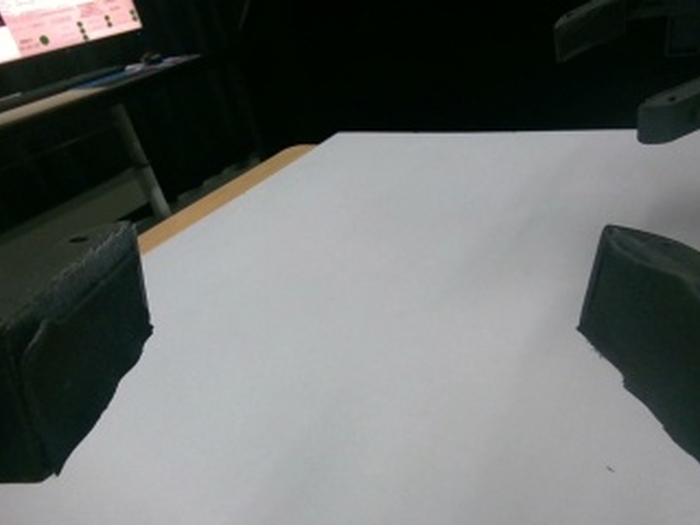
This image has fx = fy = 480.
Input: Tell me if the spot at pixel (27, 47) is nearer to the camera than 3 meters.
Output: Yes.
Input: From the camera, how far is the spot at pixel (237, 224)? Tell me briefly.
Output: Close to 0.49 meters.
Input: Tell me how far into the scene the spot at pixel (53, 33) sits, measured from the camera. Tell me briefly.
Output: 1.49 meters, roughly.
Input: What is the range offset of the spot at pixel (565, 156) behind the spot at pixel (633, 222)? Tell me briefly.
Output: That's about 0.12 meters.
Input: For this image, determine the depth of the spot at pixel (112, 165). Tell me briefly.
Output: I'd estimate 2.05 meters.
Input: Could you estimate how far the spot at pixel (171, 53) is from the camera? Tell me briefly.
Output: 2.27 meters, roughly.
